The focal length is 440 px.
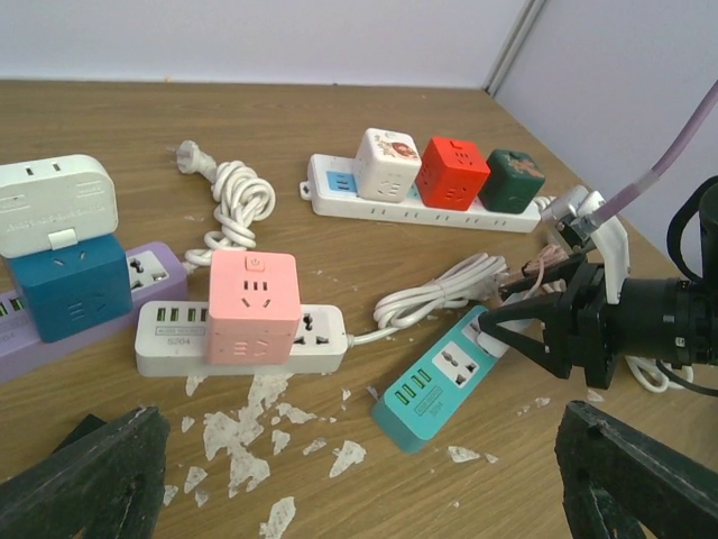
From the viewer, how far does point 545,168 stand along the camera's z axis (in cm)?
73.5

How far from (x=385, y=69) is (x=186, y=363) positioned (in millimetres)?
643

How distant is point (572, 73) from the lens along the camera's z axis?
0.784m

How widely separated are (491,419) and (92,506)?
14.50 inches

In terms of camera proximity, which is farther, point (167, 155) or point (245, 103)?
point (245, 103)

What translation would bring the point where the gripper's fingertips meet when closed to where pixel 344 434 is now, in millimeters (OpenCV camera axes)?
(-10, 90, 247)

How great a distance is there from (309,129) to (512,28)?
513 mm

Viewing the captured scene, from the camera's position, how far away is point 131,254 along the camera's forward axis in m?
0.357

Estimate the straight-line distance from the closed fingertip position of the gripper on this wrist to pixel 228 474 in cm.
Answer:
24.6

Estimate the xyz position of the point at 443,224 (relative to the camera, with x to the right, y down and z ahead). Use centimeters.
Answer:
(10.6, -6.2, 54.2)

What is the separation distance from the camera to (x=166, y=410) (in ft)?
1.034

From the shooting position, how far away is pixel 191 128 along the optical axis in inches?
20.98

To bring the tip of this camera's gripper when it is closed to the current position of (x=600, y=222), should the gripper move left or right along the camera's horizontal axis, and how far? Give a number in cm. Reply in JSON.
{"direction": "right", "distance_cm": 15.7}

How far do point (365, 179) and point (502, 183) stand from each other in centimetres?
16.9

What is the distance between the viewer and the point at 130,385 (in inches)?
12.56

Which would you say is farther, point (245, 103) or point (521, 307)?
point (245, 103)

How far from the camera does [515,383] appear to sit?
421mm

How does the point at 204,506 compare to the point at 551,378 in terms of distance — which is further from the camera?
the point at 551,378

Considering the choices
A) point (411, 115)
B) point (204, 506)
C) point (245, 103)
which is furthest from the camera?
point (411, 115)

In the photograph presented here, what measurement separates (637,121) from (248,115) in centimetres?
61.4

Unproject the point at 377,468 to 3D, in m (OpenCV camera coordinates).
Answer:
(0.015, 0.147, 0.331)

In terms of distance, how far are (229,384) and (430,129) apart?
0.531 m

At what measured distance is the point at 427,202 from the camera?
20.14 inches

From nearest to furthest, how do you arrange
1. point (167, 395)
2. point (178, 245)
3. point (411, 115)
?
point (167, 395) < point (178, 245) < point (411, 115)

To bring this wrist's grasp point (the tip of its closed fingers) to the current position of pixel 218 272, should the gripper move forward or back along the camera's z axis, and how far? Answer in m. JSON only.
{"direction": "forward", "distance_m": 0.198}

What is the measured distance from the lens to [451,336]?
15.60 inches

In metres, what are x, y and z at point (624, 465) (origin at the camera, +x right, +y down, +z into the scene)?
(0.044, 0.031, 0.071)
